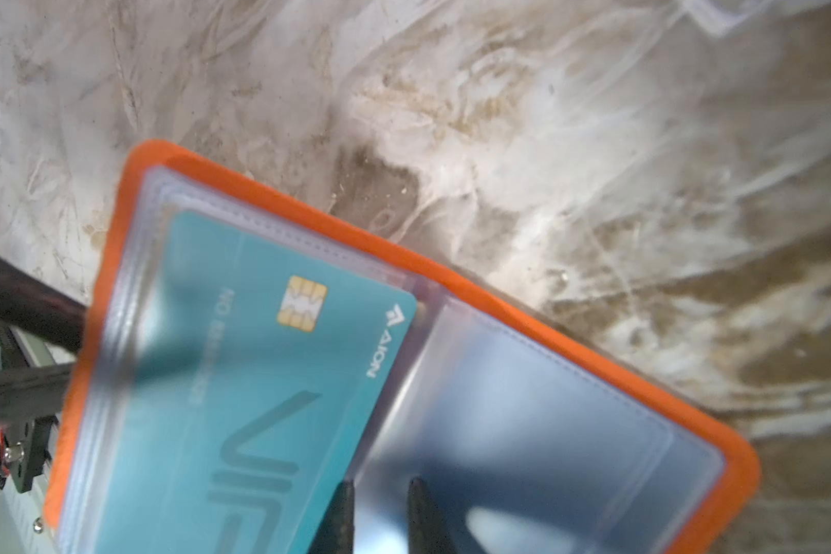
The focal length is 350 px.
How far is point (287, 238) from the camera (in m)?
0.072
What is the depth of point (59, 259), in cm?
23.9
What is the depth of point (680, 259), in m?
0.071
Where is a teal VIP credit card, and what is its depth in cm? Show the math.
Location: (243, 396)
Opposite edges: (132, 380), (349, 461)
Apparent size = sqrt((349 - 132)^2 + (461 - 380)^2) = 232 px
Actual size: about 5.3 cm
Distance from the camera = focal length * actual size / apparent size = 350 * 5.3 / 232 = 8.0 cm
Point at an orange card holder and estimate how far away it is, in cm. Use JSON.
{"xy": [741, 488], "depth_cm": 6.6}
